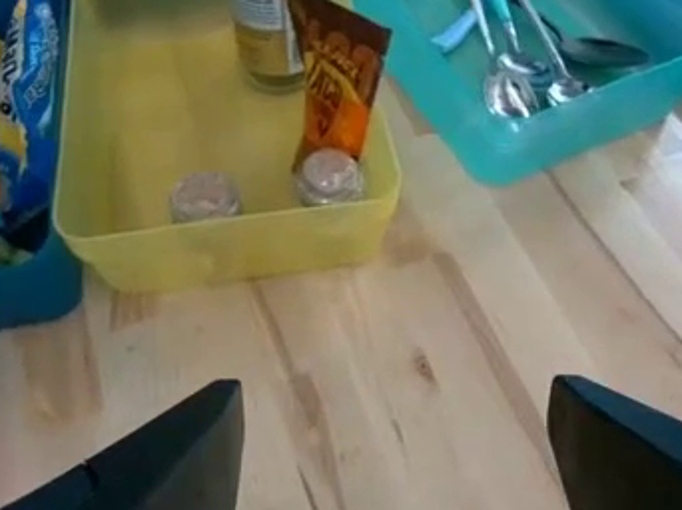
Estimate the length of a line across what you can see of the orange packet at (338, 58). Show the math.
Actual span ≈ 8.0 cm
Endpoints: (335, 3), (345, 152)
Apparent span = √((345 - 335)² + (152 - 3)²) = 149 px
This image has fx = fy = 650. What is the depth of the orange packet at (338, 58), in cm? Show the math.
Depth = focal length × actual span / apparent span = 650 × 8.0 / 149 = 34.9 cm
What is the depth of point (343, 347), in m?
0.372
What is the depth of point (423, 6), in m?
0.535
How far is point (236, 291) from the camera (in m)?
0.391
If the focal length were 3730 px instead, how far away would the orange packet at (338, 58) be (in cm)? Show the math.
Depth = focal length × actual span / apparent span = 3730 × 8.0 / 149 = 200.3 cm
